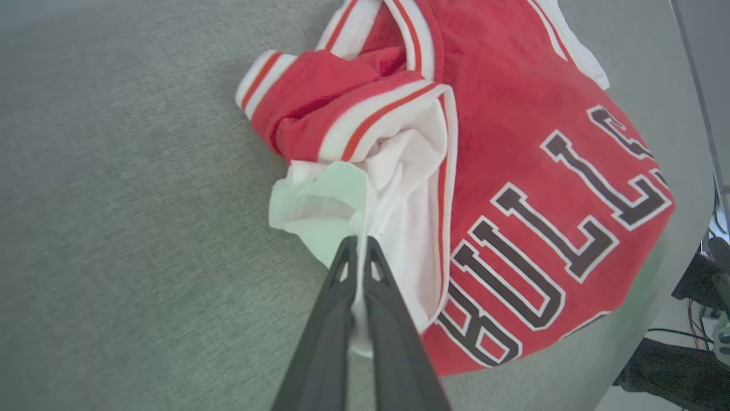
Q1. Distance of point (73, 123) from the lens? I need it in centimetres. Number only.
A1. 13.1

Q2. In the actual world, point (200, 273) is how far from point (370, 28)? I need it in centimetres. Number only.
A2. 17.0

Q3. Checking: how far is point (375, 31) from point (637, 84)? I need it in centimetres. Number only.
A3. 44.1

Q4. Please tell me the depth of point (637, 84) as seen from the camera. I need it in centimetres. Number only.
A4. 38.0

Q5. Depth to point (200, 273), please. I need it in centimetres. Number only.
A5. 14.2

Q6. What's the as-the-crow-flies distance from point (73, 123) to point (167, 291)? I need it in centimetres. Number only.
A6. 9.5

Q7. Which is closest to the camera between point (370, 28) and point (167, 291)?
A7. point (167, 291)

